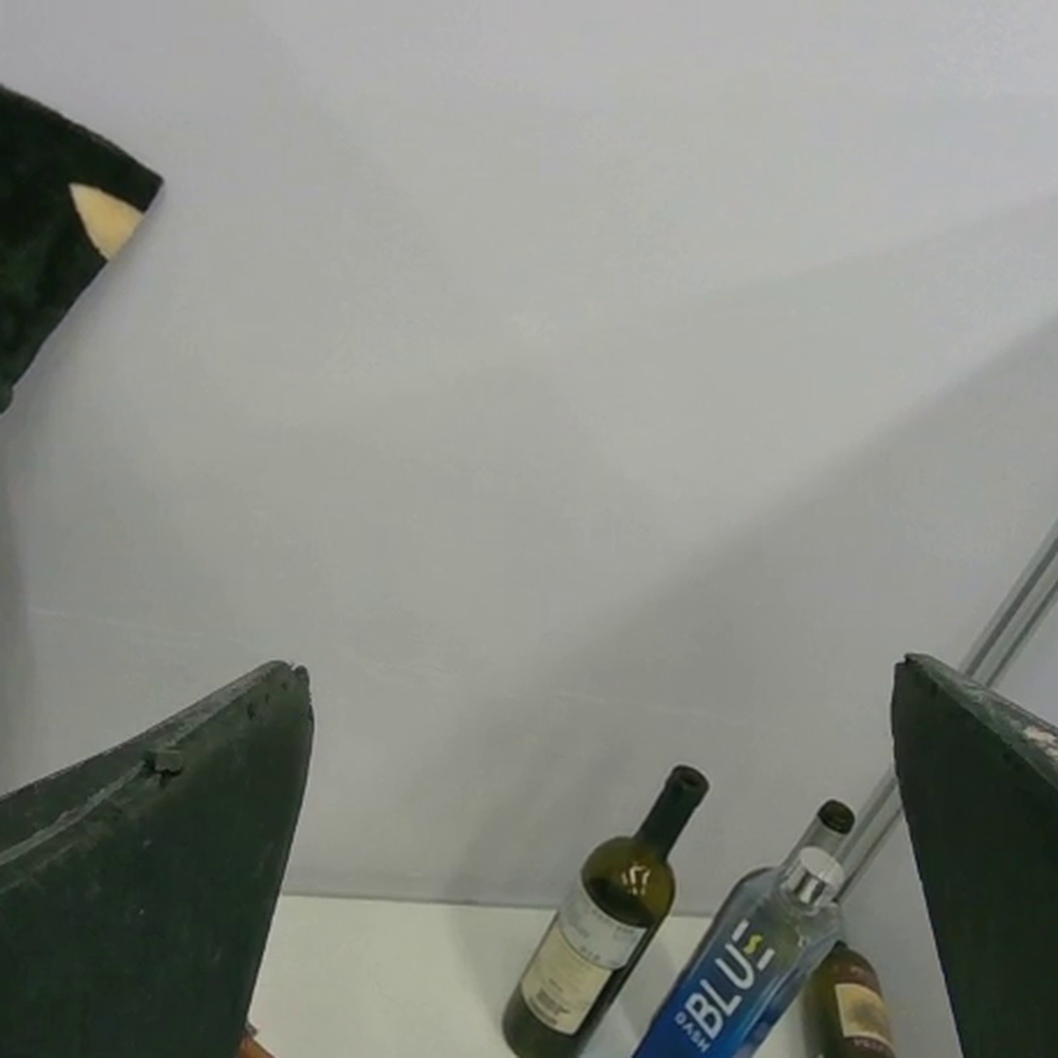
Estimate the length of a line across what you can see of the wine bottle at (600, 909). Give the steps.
Physical size ≈ 6.7 cm
Edges: (572, 891), (648, 939)
Apparent size = √((648 - 572)² + (939 - 891)²) = 90 px
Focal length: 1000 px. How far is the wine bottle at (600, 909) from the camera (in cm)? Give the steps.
Depth = focal length × physical size / apparent size = 1000 × 6.7 / 90 = 74.4 cm
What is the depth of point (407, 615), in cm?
76.9
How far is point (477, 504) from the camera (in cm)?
73.9
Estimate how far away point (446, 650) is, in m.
0.80
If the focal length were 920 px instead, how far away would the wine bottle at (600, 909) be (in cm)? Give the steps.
Depth = focal length × physical size / apparent size = 920 × 6.7 / 90 = 68.5 cm
